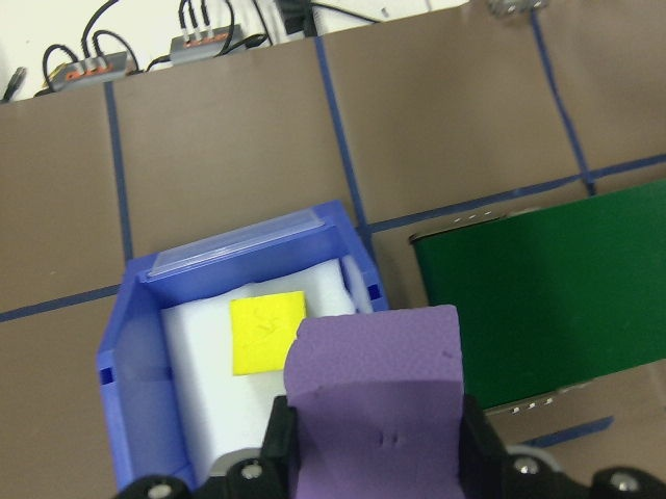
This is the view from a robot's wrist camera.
Judge whether the spot at pixel column 331, row 330 lies more than 0.3 metres away from the camera. True or false?
=> False.
Judge whether the belt at column 541, row 296 lies more than 0.17 metres away from the camera. True or false?
=> True.
Judge whether the cube at column 265, row 331 lies more than 0.2 metres away from the camera. True or false?
=> True.
Judge whether the spot at pixel column 453, row 119 lies more than 0.3 metres away from the camera. True or false?
=> True.
Judge whether the spot at pixel column 314, row 262 lies more than 0.9 metres away from the camera. True or false?
=> False.
